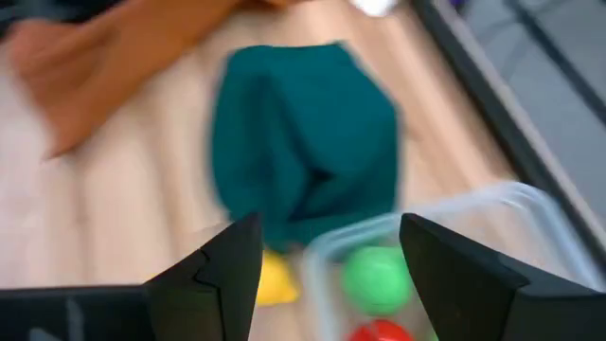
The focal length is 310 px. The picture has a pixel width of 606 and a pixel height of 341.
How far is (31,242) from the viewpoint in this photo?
28.2 centimetres

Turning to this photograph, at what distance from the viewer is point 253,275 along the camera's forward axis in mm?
87

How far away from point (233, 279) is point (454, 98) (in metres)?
0.308

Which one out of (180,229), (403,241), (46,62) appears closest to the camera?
(403,241)

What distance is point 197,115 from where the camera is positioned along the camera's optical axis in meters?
0.317

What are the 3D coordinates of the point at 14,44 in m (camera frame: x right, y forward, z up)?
(-0.287, 0.307, 0.130)

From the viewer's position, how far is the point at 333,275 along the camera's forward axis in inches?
10.05

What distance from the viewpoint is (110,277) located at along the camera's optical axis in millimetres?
267

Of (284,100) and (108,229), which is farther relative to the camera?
(108,229)

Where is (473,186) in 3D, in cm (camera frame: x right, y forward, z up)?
(15.8, 27.7, -1.2)

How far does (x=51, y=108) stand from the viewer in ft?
1.029

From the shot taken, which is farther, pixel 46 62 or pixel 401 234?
pixel 46 62

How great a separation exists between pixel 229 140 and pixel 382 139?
0.138m

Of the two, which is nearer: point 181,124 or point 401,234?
point 401,234

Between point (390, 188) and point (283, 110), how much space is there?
11.4 centimetres

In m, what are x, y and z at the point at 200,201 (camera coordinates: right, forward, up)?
(-0.093, 0.285, -0.026)

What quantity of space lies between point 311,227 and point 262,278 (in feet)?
0.172

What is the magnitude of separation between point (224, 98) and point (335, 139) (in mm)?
120

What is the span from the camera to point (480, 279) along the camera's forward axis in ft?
0.225

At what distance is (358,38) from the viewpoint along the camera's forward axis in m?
0.338

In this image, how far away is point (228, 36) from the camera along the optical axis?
348 mm

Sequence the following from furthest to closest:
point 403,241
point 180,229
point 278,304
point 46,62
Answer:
point 46,62
point 180,229
point 278,304
point 403,241

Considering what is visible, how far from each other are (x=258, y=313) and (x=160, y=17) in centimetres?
30.6
